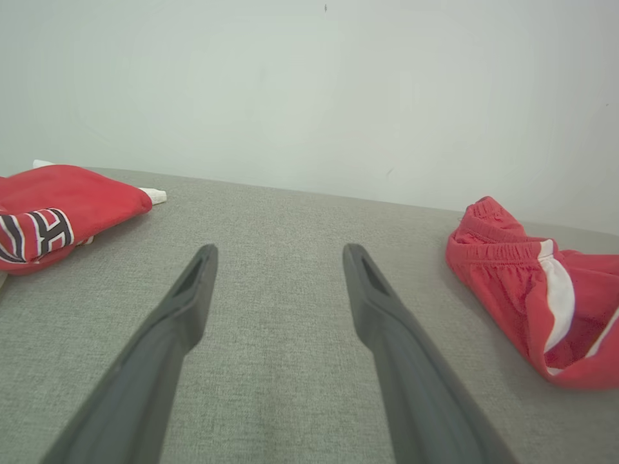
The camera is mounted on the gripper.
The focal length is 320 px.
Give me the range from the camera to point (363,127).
Roughly 57.7 cm

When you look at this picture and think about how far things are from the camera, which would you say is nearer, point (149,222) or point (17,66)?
Point (149,222)

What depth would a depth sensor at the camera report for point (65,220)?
Roughly 20.9 cm

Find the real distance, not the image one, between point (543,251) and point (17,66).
Roughly 74.7 cm

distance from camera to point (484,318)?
Roughly 27.5 cm

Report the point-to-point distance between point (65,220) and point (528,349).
Roughly 35.0 cm

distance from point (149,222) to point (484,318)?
Roughly 31.2 cm

